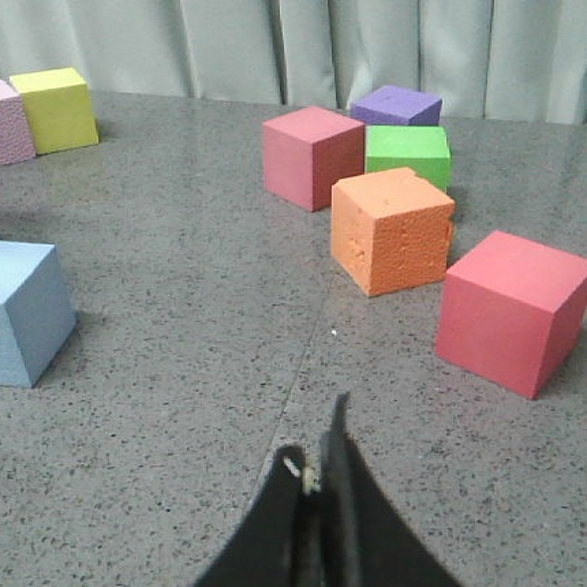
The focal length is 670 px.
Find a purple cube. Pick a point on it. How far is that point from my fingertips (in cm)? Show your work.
Where the fingertips would meet: at (322, 496), depth ~ 11.7 cm
Purple cube: at (393, 105), depth ~ 58.3 cm
Ahead = object depth - fingertip depth = 58.3 - 11.7 = 46.6 cm
Right of the fingertips ~ 7.3 cm
Down from the fingertips ~ -21.0 cm
Total distance = sqrt(ahead**2 + right**2 + down**2) = sqrt(46.6**2 + 7.3**2 + (-21.0)**2) = 51.6 cm
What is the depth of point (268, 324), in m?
0.430
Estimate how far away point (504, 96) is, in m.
0.709
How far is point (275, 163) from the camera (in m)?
0.560
